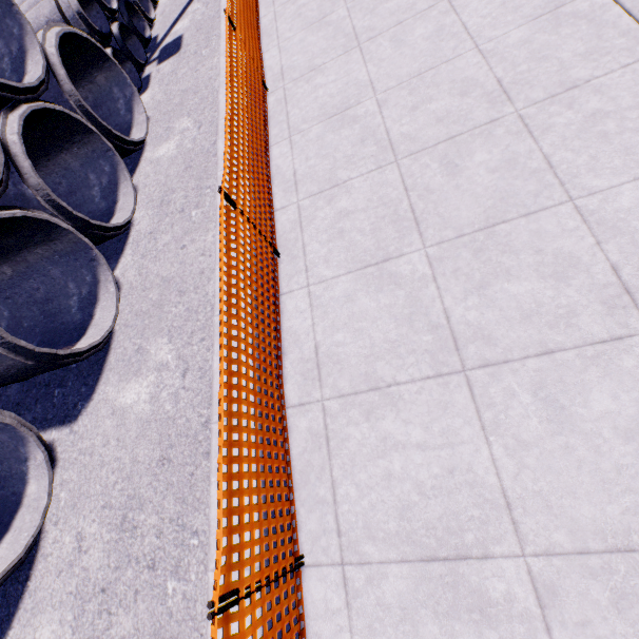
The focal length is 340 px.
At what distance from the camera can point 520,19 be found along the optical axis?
13.0 feet

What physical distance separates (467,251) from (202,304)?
319 centimetres

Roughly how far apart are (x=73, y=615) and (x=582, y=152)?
263 inches

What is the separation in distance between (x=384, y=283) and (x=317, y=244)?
3.19 feet

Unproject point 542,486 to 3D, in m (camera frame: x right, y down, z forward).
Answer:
(1.50, 1.13, 2.32)

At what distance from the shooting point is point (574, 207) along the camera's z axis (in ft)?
9.62

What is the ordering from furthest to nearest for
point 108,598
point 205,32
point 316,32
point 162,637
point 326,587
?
point 205,32 > point 316,32 > point 108,598 > point 162,637 > point 326,587

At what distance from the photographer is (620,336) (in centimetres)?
247

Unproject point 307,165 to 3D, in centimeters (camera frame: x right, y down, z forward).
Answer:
(-16, -203, 442)

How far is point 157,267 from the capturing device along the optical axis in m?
5.06

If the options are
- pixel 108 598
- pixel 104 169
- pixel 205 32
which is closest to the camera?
pixel 108 598

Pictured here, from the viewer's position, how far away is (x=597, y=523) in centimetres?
215

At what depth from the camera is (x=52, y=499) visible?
4122 mm

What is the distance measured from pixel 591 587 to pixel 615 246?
238cm

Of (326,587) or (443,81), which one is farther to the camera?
(443,81)

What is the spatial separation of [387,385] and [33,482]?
4.68 metres

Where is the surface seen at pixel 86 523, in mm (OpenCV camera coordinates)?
(-2646, 2318, 3790)

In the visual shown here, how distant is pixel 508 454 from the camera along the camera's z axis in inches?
96.5

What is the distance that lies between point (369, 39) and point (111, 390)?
20.2 ft

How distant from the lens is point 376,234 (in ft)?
11.8

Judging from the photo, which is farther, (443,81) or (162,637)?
(443,81)

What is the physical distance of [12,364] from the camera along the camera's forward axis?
149 inches

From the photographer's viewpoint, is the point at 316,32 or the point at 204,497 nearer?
the point at 204,497
